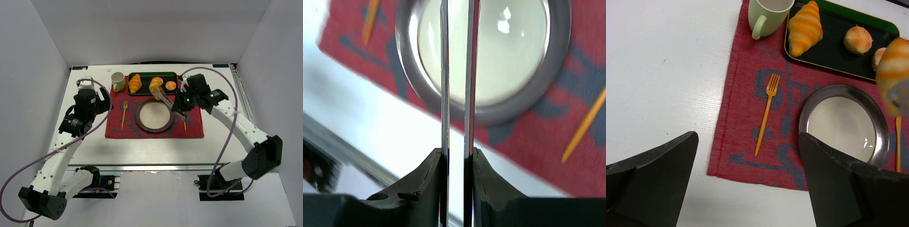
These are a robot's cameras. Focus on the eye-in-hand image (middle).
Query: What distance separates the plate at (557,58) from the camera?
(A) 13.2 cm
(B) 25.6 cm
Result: B
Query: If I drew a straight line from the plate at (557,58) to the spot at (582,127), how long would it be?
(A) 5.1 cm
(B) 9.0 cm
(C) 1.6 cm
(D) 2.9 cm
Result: B
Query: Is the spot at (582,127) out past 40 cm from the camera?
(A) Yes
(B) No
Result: B
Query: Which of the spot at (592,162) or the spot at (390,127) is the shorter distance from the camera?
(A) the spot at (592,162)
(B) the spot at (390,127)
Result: A
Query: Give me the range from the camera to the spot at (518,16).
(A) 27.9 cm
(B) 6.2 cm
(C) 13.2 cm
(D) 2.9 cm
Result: A
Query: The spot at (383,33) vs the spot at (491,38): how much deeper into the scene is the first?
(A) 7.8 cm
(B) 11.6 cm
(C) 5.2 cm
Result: A
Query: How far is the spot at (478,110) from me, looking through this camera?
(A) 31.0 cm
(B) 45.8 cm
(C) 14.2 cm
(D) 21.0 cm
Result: A
